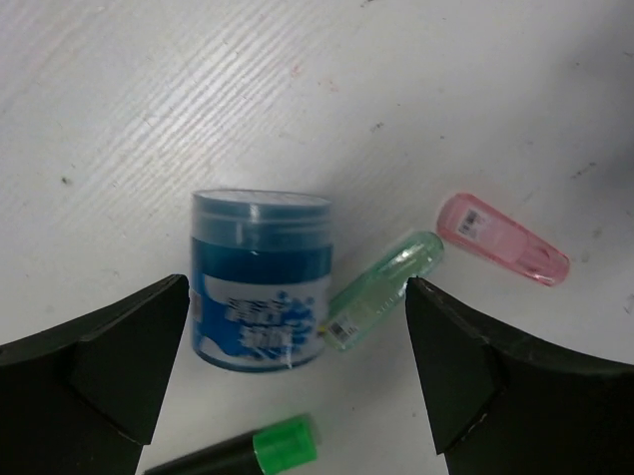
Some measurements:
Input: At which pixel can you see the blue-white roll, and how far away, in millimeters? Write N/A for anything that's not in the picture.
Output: (x=259, y=281), 152 mm
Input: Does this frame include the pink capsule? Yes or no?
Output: Yes
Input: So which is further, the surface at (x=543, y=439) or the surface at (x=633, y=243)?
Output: surface at (x=633, y=243)
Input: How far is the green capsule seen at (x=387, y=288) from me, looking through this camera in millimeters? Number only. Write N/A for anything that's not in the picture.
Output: 215
